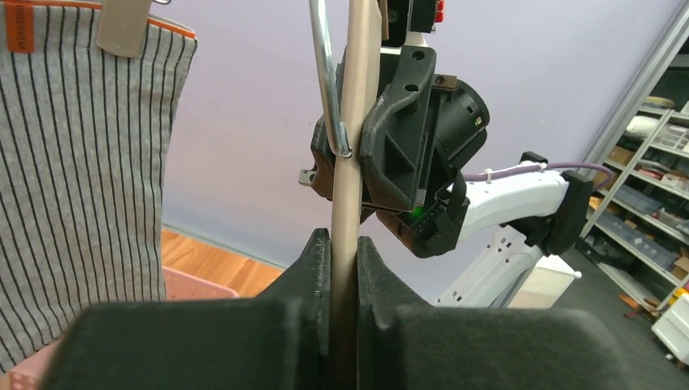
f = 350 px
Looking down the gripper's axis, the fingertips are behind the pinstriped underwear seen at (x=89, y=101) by 7.1 cm.
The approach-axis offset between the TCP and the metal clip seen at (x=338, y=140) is 2.3 cm.
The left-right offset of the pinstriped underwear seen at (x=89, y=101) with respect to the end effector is 13.7 cm to the left.
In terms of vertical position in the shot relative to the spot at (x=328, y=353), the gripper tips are further up.
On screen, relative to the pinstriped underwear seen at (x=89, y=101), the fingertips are lower.
